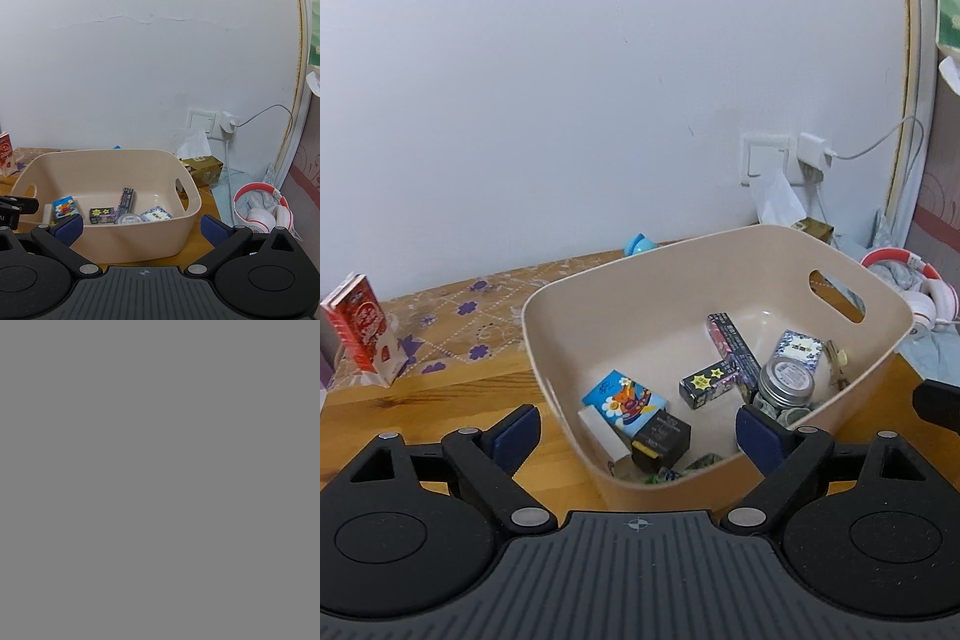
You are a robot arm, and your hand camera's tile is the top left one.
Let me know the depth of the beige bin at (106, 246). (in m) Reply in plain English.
Measured from the camera, the beige bin at (106, 246) is 0.219 metres away.
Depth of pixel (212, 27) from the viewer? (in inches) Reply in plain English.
From the viewpoint of this photo, pixel (212, 27) is 16.9 inches away.
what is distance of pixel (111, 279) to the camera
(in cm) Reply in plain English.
The camera sees pixel (111, 279) at a depth of 4.8 centimetres.
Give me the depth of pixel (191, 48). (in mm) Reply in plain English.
Relative to the camera, pixel (191, 48) sits at a depth of 466 millimetres.
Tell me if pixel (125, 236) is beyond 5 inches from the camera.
Yep
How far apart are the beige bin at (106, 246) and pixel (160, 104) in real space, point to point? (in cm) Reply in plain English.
Going straight from the beige bin at (106, 246) to pixel (160, 104) covers 44.3 centimetres.
